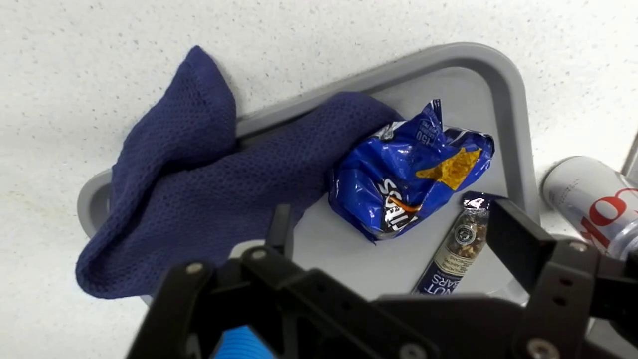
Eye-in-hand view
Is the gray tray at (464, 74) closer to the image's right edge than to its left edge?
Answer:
yes
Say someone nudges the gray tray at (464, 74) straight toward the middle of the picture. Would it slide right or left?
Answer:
left
